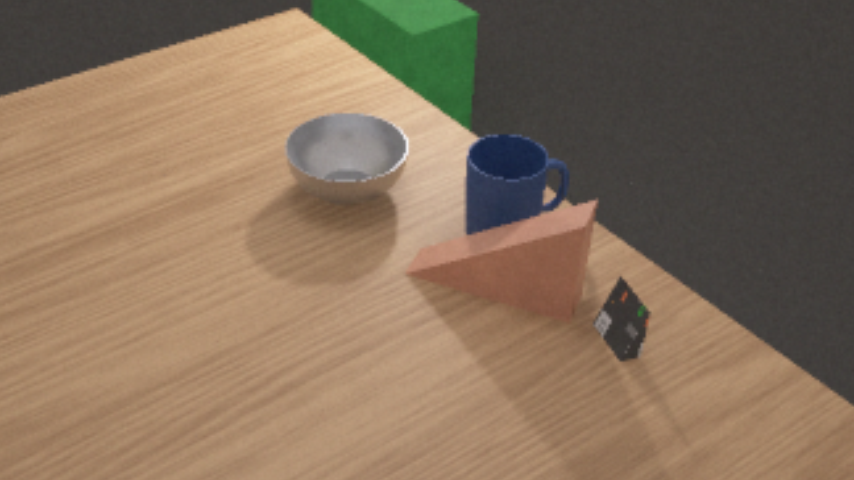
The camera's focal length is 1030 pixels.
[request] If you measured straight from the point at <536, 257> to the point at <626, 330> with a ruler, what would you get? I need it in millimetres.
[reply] 110
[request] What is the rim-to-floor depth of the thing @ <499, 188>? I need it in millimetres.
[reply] 95
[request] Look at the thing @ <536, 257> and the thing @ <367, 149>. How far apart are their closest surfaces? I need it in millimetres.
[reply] 78
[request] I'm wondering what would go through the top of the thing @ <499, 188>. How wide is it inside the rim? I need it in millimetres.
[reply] 83
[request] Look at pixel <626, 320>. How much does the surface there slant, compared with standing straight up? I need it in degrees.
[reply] 21
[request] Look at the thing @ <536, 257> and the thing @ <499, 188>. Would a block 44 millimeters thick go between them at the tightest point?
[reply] No
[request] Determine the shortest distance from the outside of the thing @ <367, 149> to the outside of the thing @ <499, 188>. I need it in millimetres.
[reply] 75
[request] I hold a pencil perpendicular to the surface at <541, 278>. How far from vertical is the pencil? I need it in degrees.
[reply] 90
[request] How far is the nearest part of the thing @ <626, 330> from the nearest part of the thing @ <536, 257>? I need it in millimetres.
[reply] 21
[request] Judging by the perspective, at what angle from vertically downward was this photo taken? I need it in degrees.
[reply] 51
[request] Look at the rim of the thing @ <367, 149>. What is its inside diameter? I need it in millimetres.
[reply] 138
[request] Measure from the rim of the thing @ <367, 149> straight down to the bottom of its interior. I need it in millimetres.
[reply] 57
